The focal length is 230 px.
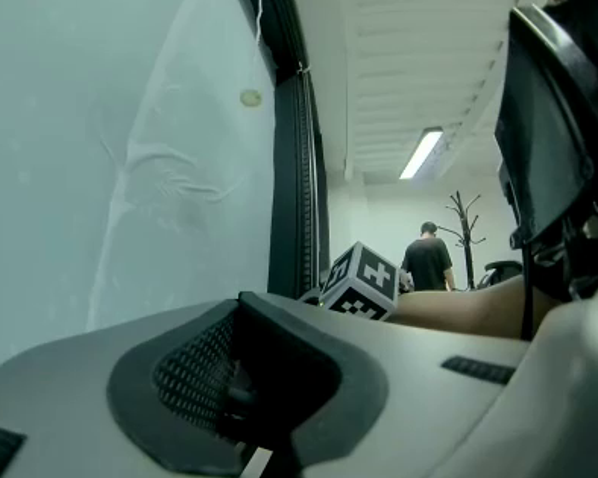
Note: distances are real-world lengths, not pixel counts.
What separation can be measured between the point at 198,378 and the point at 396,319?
0.858 feet

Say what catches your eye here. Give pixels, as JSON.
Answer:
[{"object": "person", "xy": [427, 258]}]

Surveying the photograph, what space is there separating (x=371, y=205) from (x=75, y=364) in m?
3.469

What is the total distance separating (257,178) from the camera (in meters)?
0.396

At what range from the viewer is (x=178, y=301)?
18.4 cm

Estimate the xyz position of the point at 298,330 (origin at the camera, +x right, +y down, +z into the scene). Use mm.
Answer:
(1, 34, 86)

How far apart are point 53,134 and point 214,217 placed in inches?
7.36

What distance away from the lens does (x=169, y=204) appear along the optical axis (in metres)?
0.166

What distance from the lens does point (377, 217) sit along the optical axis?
3276mm

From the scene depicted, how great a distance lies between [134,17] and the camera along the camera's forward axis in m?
0.091

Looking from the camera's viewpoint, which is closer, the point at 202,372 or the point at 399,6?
the point at 202,372

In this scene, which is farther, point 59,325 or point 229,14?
point 229,14

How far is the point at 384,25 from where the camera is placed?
129.5cm

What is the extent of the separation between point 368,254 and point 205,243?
188mm

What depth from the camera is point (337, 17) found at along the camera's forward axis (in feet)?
3.670

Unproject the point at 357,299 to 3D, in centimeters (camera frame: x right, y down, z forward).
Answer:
(6.2, 6.4, 25.1)

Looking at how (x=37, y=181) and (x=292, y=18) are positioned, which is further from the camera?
(x=292, y=18)

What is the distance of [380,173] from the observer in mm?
3436
